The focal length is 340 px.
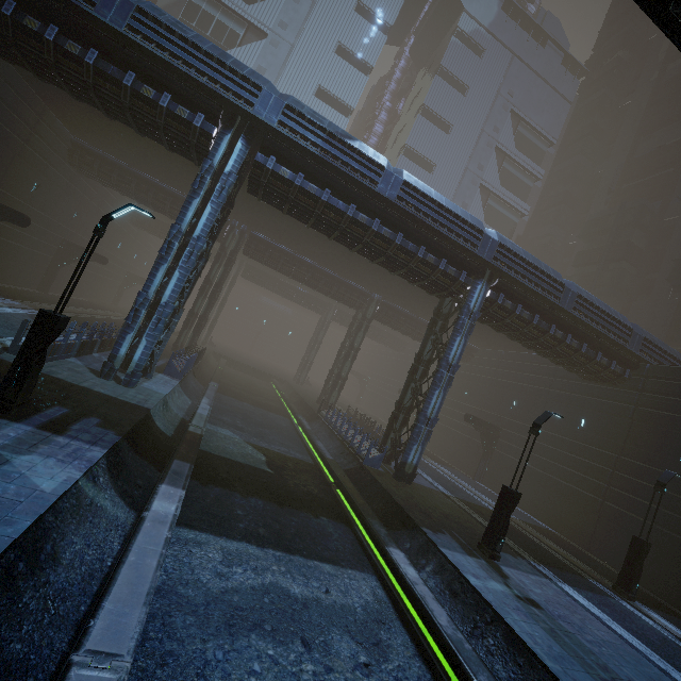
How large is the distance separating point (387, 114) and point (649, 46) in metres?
42.8

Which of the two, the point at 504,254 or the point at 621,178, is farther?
the point at 621,178

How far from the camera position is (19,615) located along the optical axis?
4.52 metres

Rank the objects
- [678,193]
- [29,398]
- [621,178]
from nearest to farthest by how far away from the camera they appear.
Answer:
[29,398] → [678,193] → [621,178]

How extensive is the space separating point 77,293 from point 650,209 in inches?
2537

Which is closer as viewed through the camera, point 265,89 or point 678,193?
point 265,89

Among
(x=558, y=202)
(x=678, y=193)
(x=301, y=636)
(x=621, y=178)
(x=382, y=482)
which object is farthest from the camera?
(x=558, y=202)

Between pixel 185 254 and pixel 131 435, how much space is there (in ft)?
24.1

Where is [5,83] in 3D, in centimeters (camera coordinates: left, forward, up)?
(1804, 1836, 1386)

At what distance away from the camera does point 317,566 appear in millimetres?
9109

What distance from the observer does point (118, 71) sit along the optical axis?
1293 cm

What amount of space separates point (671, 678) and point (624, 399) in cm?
1635

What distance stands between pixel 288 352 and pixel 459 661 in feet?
227

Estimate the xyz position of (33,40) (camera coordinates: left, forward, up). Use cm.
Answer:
(1113, 1234, 1086)

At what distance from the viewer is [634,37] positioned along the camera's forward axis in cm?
5356

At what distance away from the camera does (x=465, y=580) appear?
9625mm

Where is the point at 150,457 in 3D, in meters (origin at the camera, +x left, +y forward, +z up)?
(5.93, 10.63, -3.64)

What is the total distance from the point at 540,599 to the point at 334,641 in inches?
287

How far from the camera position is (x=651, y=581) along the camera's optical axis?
17109 millimetres

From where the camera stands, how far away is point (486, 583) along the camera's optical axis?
387 inches

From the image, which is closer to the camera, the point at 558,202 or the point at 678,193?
the point at 678,193

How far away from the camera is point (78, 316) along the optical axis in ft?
81.5

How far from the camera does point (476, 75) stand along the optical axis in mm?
46250
